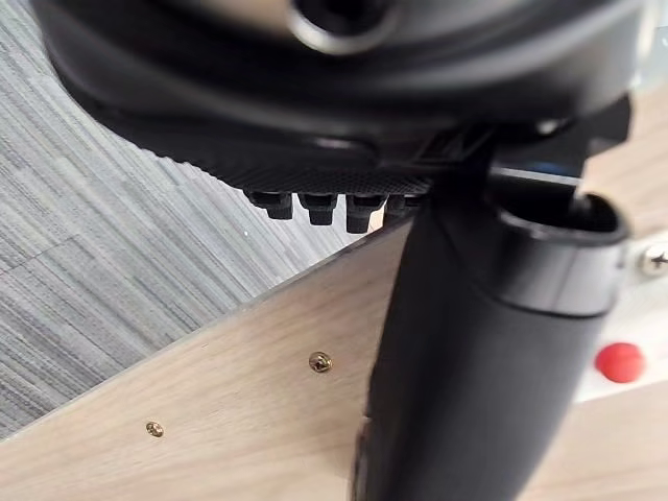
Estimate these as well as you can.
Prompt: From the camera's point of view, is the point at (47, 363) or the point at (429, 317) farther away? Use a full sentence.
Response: Between the point at (429, 317) and the point at (47, 363), the more distant from the lens is the point at (47, 363).

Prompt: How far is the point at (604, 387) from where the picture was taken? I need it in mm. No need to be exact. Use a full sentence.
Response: From where the picture was taken, the point at (604, 387) is about 85 mm away.

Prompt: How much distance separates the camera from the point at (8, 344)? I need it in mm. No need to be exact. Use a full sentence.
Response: The point at (8, 344) sits 596 mm from the camera.

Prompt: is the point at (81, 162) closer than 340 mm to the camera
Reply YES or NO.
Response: NO

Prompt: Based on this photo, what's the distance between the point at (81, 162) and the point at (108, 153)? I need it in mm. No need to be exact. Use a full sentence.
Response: The direct distance between the point at (81, 162) and the point at (108, 153) works out to 94 mm.

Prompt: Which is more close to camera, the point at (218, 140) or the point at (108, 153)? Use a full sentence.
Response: For the point at (218, 140) versus the point at (108, 153), closer to the camera is the point at (218, 140).

